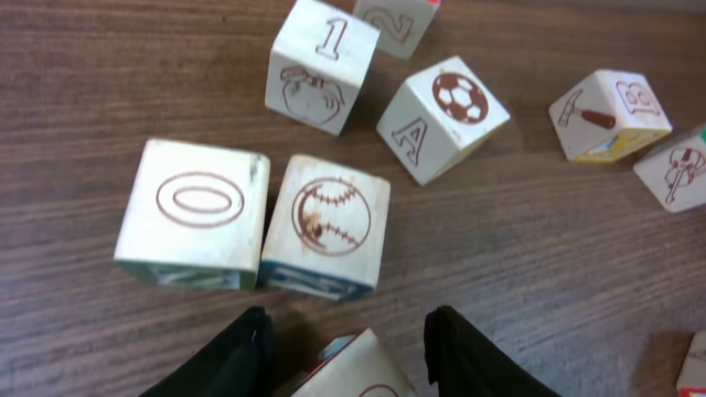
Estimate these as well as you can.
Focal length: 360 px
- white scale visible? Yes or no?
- No
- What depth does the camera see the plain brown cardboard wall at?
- I can't find the plain brown cardboard wall in this picture.
